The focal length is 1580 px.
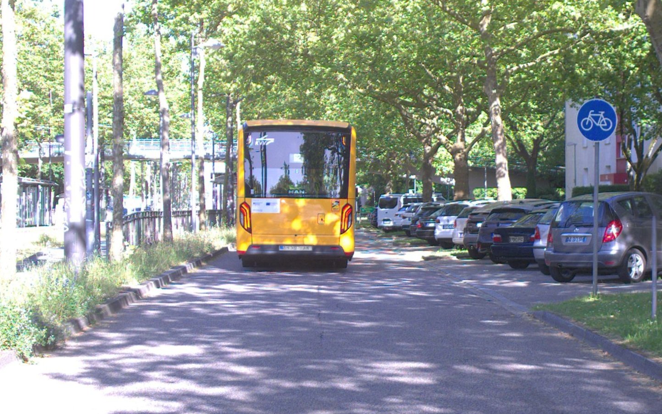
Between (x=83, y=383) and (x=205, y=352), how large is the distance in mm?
2754

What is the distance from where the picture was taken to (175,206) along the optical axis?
44520 millimetres

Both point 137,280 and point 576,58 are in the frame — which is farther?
point 576,58

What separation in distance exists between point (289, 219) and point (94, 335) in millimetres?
16310

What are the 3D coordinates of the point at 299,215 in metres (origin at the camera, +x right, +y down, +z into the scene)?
(-0.66, 0.17, 32.95)

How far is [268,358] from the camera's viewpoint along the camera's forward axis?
1478 centimetres

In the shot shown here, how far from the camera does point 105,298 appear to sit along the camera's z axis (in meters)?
18.6

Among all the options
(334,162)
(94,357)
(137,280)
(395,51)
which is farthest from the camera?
(395,51)

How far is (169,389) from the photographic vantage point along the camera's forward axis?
12114 millimetres

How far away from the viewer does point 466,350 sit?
15.5 meters

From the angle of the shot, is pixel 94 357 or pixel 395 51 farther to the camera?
pixel 395 51

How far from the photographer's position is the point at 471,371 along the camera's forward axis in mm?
13604

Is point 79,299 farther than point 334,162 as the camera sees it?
No

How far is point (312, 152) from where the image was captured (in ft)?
108

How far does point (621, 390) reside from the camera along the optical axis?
12.5 metres

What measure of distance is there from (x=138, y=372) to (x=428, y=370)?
2.53 m

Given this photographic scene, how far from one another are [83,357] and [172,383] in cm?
206

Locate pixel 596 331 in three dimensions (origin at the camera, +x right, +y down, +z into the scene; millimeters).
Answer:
(2827, 1321, 16787)

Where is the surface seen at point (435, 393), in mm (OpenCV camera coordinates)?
(813, 1434, 12192)

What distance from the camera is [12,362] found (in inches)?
534

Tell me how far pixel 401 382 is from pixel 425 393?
0.71 meters

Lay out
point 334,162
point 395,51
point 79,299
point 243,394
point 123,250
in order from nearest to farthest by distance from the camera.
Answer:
point 243,394, point 79,299, point 123,250, point 334,162, point 395,51

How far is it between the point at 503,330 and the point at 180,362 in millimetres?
4935
